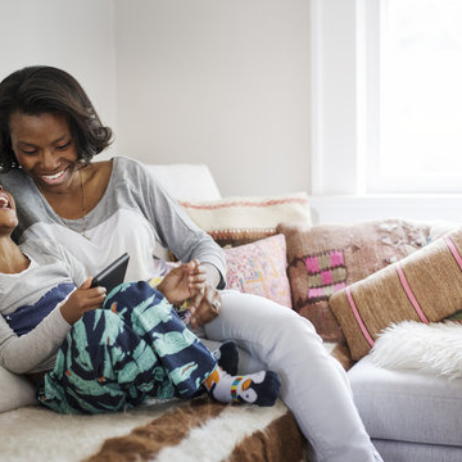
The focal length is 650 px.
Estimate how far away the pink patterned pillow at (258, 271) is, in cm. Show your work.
Edge pixels: (281, 233), (281, 305)
Actual span ≈ 22.7 cm
Apparent span = 305 − 233 = 72 px
Depth = focal length × actual span ÷ apparent span = 650 × 22.7 ÷ 72 = 204.9 cm
